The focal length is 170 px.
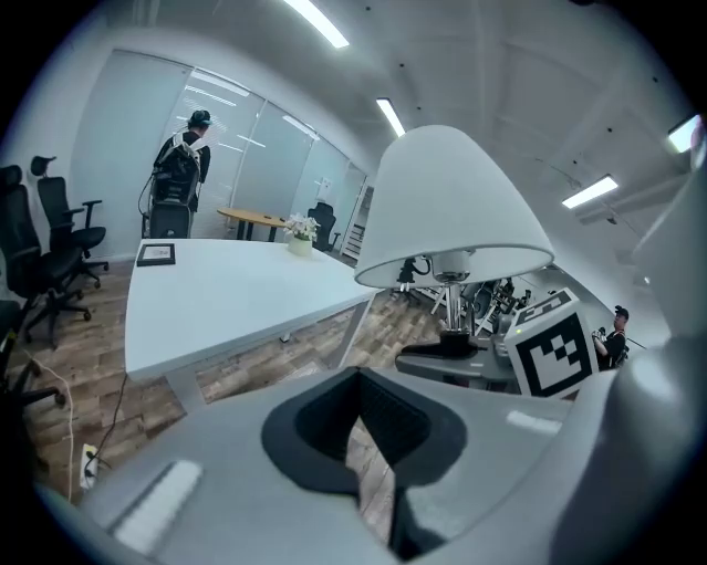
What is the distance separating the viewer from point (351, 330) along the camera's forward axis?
0.855 metres

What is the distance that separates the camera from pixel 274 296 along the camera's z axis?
38.6cm

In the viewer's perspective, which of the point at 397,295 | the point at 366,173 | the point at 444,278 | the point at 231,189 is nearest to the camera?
the point at 444,278

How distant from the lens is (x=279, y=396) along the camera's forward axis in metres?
0.066

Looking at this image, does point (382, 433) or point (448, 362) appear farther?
point (448, 362)

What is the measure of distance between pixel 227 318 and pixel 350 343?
2.316 ft

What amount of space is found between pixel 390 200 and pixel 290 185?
2.974m

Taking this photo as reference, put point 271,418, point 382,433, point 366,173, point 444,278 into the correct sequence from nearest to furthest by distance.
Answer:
point 271,418 → point 382,433 → point 444,278 → point 366,173

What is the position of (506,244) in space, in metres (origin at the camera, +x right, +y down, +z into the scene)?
(0.082, -0.021, 0.070)

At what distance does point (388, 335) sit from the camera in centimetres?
177.6

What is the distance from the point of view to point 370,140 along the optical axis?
2987 millimetres

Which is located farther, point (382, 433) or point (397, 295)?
point (397, 295)

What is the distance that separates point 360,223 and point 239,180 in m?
2.774

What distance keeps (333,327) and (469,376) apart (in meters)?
1.547

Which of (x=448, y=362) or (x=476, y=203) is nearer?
(x=476, y=203)

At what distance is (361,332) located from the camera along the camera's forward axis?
1678mm

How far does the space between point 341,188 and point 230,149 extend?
2.226 m

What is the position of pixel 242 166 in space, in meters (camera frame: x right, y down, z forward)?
(-1.487, -1.568, 1.748)

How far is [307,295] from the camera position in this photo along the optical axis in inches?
17.83

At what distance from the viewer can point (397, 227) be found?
112 millimetres

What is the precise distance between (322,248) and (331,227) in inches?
14.44

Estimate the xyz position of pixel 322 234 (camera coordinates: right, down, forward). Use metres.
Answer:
(-0.490, -0.754, 2.564)

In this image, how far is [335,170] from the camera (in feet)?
9.745
